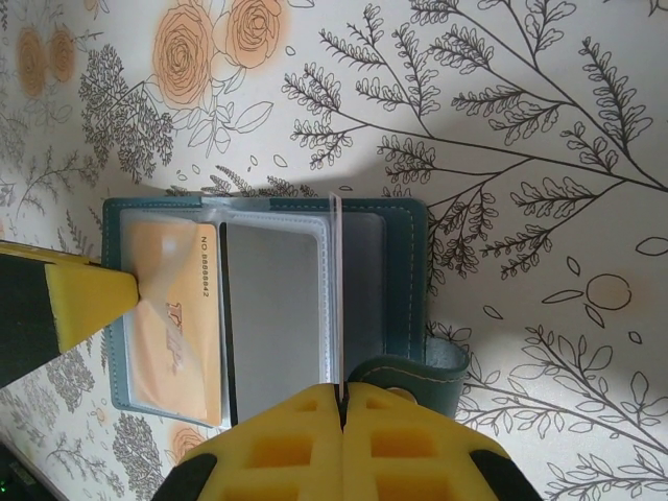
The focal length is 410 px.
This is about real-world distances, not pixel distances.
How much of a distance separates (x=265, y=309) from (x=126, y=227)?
0.274 feet

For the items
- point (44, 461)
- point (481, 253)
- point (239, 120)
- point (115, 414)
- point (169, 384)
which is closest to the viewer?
point (481, 253)

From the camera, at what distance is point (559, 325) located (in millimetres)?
103

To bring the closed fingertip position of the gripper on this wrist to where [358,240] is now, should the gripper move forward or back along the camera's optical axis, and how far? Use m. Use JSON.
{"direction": "forward", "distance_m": 0.029}

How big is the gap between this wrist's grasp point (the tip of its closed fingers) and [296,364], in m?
0.048

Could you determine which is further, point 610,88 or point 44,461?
point 44,461

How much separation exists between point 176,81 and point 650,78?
0.164 metres

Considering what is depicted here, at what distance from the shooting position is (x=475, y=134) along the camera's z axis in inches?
4.24

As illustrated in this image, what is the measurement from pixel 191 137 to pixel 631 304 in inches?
6.44

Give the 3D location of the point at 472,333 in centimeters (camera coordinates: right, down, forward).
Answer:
(3.9, 2.4, 11.6)

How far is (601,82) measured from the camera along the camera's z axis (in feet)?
0.298

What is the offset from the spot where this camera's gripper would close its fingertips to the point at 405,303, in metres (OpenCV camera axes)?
(0.019, -0.020, 0.027)

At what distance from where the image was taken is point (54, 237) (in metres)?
0.262

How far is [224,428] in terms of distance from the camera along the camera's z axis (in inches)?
6.67

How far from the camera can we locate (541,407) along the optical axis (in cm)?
10.9

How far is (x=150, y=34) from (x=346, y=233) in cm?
13.4

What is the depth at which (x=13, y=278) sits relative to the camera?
148 millimetres

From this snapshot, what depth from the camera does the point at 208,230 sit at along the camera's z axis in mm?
153

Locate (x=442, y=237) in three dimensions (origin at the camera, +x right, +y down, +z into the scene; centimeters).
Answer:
(3.0, -0.4, 11.7)

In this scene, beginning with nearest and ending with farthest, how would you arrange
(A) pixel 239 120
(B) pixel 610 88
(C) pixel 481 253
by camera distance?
1. (B) pixel 610 88
2. (C) pixel 481 253
3. (A) pixel 239 120

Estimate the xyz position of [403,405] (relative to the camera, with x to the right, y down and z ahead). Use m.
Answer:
(0.013, 0.030, 0.079)

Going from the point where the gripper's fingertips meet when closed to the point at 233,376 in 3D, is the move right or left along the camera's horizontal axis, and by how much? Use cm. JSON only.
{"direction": "left", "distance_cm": 4.2}

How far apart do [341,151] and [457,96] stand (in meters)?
0.040

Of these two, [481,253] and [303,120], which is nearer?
[481,253]

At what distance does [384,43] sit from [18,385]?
40.9 cm

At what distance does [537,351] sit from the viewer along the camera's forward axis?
0.107m

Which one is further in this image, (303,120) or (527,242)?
(303,120)
